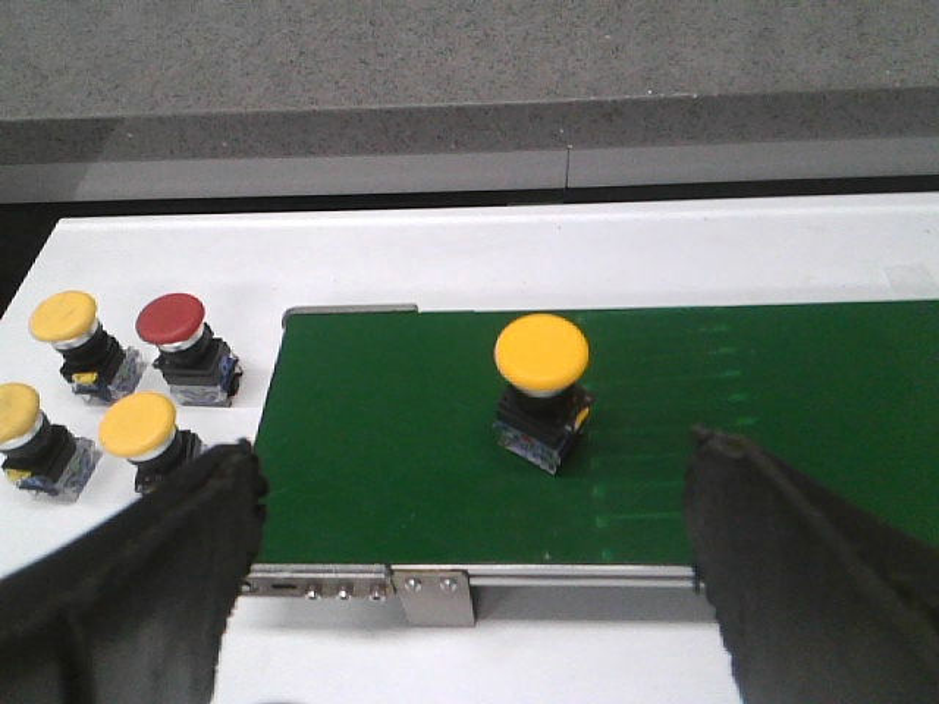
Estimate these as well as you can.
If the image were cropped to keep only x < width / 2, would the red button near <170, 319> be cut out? no
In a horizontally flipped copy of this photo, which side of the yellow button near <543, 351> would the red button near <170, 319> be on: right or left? right
